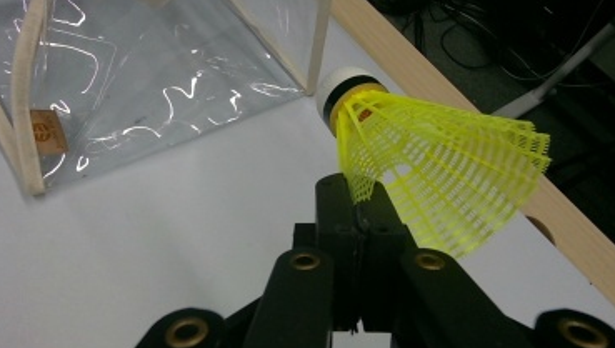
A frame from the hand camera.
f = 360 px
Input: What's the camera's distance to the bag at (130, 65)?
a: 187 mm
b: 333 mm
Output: b
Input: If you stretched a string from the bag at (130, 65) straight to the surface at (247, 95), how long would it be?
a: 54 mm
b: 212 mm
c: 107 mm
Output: c
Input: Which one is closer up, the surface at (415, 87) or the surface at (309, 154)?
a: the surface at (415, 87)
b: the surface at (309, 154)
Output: b
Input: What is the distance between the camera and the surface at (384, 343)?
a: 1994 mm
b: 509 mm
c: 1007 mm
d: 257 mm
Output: d
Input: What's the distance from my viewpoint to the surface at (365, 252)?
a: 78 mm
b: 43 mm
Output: a
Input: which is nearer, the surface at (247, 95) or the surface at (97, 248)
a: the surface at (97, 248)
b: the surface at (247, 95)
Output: a
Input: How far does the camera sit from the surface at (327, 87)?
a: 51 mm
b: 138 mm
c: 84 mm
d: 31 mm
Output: b
